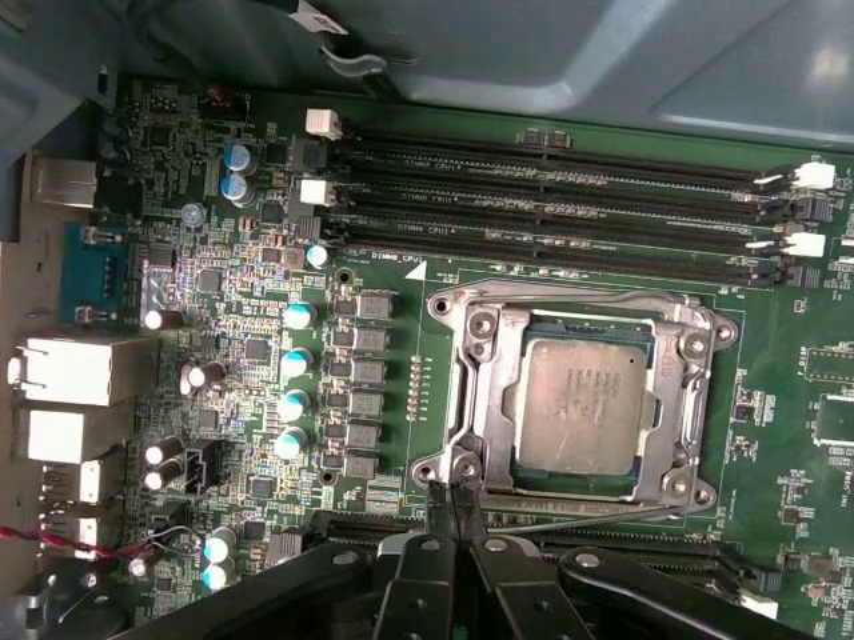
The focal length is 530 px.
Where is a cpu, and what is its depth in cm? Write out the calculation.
Pixel: (587, 404)
Edges: (568, 473), (586, 341)
Size in pixels = sqrt((586 - 568)**2 + (473 - 341)**2) = 133 px
True size ~ 4.3 cm
Depth = focal length * true size / size in pixels = 530 * 4.3 / 133 = 17.1 cm
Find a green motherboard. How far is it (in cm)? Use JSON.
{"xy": [255, 227], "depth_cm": 17.1}
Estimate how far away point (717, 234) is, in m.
0.17
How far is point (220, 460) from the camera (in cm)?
17.7
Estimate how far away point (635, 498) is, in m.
0.17
